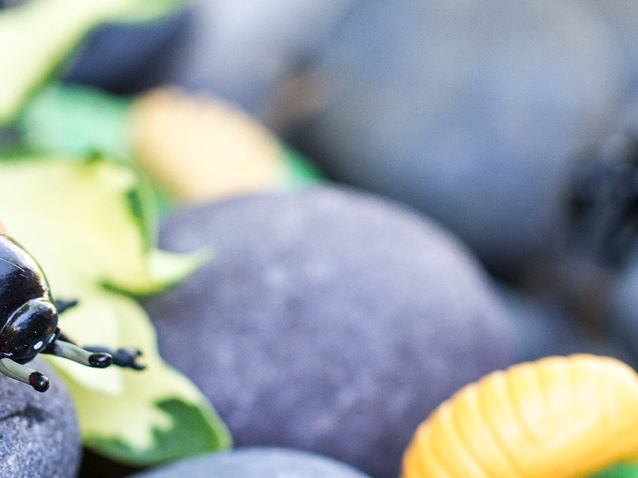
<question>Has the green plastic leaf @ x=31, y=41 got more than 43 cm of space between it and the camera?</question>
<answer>No.</answer>
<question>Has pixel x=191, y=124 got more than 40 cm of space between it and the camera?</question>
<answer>No.</answer>
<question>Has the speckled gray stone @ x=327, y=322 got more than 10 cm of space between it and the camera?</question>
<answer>Yes.</answer>
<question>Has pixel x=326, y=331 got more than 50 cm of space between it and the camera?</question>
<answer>No.</answer>
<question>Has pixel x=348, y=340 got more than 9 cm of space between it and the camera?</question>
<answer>Yes.</answer>
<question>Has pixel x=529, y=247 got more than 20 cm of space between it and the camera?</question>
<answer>Yes.</answer>
